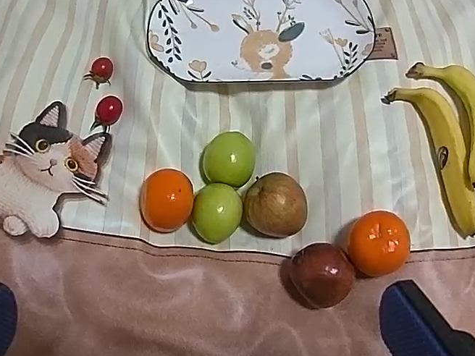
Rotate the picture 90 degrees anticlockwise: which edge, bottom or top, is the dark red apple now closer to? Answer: Top
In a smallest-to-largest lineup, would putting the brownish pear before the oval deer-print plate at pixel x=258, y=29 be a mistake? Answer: No
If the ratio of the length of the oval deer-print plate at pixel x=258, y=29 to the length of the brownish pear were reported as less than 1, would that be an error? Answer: Yes
